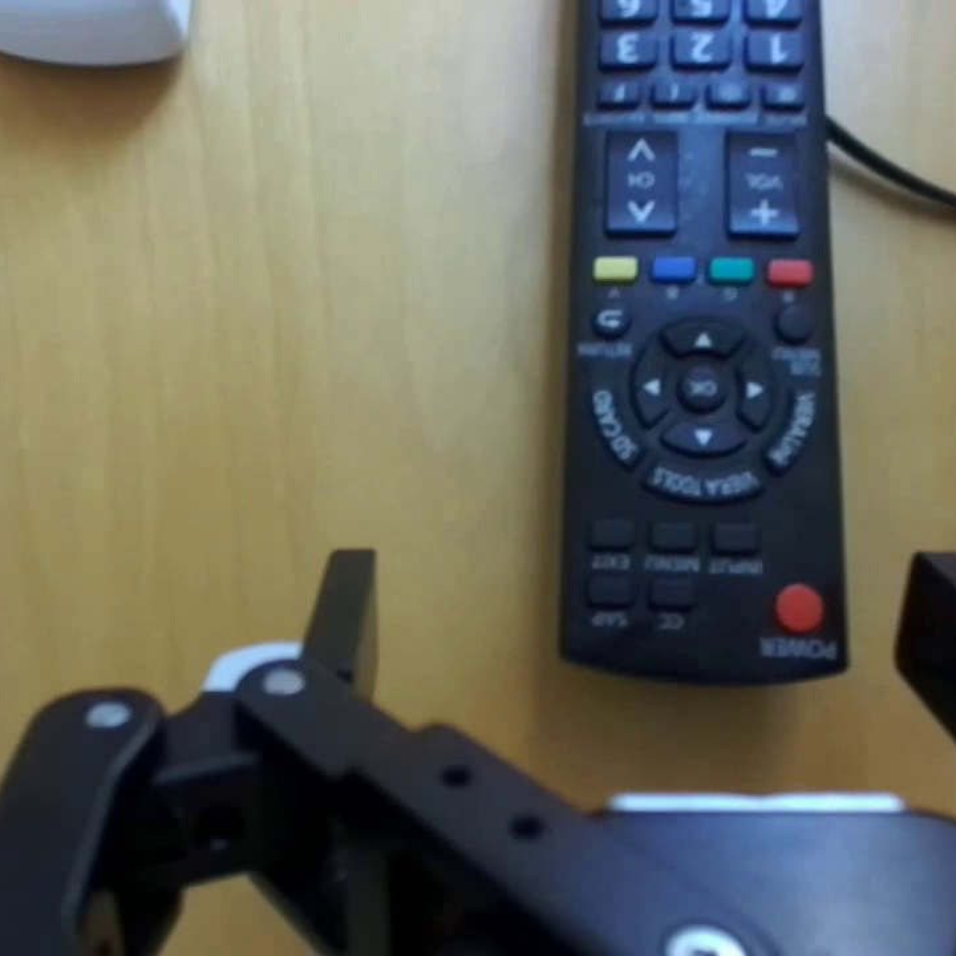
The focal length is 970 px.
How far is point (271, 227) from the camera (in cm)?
21.5
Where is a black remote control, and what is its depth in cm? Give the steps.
Location: (705, 522)
Edge pixels: (568, 341), (834, 341)
Span in pixels = 834 - 568 = 266 px
Real span ~ 4.7 cm
Depth = focal length * real span / span in pixels = 970 * 4.7 / 266 = 17.1 cm
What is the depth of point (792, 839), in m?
0.092
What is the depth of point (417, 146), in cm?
21.8
